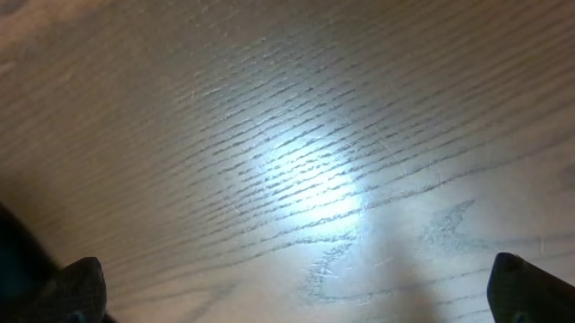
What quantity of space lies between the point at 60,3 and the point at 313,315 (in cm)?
23.9

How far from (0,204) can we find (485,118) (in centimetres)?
29.2

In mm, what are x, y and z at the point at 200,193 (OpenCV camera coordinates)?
(-51, 19, 232)

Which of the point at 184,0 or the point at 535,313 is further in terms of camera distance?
the point at 184,0

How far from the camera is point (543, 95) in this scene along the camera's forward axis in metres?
0.19

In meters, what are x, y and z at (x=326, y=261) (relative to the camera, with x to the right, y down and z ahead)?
(0.025, 0.063, 0.248)

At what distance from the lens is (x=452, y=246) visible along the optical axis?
235mm

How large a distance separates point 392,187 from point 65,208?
0.20 m

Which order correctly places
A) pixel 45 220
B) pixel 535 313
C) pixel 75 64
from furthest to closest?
pixel 45 220
pixel 75 64
pixel 535 313

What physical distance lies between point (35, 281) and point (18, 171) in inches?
3.22

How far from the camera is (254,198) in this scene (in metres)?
0.23

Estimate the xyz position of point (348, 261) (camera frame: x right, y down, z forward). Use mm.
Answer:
(38, 62, 247)

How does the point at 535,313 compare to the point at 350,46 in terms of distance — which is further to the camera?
the point at 350,46

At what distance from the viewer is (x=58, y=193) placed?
24.2 cm

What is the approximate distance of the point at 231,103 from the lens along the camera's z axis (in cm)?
20.3

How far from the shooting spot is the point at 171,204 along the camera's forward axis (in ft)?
0.78

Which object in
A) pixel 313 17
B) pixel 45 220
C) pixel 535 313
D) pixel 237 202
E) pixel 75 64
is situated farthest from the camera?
pixel 45 220

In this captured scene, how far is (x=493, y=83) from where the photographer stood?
0.19 meters

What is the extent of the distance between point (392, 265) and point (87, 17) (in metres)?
0.22

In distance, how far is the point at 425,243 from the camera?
0.771 feet

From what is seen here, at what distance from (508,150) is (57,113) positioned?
245 mm

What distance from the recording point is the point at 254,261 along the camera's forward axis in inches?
9.98

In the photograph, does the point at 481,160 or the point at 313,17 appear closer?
the point at 313,17
